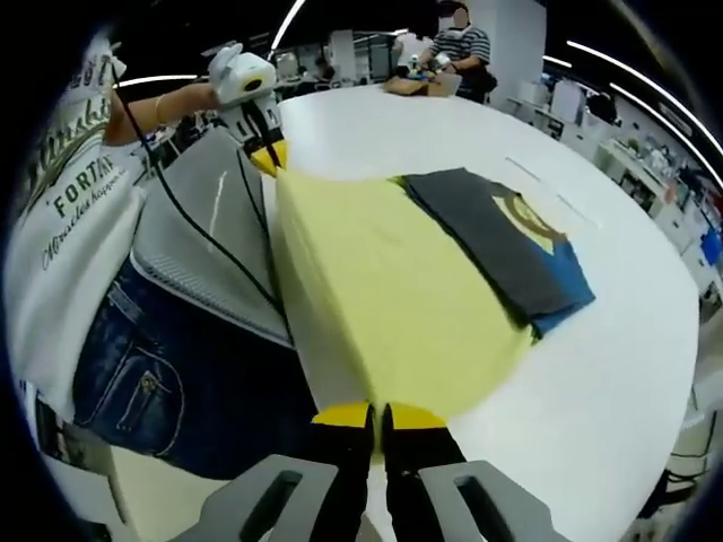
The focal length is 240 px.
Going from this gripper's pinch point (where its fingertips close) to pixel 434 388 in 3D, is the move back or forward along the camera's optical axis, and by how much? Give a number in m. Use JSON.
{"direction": "forward", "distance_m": 0.055}

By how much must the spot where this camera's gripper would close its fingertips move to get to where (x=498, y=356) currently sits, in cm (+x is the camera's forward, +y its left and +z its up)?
(6.8, -10.4, -0.5)

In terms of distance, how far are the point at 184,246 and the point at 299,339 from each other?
14.6cm

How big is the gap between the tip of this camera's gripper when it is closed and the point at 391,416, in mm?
36

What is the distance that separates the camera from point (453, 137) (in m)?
0.54

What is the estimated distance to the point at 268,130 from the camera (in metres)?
0.24

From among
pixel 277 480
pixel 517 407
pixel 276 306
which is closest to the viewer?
pixel 277 480

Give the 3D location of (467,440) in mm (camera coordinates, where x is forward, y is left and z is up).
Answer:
(165, -79, -128)

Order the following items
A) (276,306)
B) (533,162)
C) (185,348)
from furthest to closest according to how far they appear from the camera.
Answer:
1. (533,162)
2. (276,306)
3. (185,348)

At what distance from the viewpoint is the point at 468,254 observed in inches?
10.53

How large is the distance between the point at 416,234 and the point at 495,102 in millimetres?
2821

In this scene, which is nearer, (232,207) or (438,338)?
(438,338)

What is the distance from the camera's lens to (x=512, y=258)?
259 millimetres

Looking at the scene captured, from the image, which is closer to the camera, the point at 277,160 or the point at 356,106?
the point at 277,160

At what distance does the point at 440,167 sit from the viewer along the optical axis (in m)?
0.41

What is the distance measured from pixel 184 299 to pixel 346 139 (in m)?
0.56

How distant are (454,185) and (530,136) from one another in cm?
69.2

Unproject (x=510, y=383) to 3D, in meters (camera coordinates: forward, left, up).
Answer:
(0.189, -0.128, -0.087)

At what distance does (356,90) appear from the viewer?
112.4cm

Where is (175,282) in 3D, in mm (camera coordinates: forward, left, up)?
(131, 144, 6)

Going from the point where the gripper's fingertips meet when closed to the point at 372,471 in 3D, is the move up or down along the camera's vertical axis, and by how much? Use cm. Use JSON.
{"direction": "down", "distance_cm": 9.5}

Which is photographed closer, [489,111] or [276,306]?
[276,306]

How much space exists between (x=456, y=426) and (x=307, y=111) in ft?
3.89

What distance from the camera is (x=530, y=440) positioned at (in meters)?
0.15

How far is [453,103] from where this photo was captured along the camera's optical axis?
0.86 m

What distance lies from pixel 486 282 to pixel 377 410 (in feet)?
0.63

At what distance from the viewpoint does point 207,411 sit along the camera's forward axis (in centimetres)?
15.0
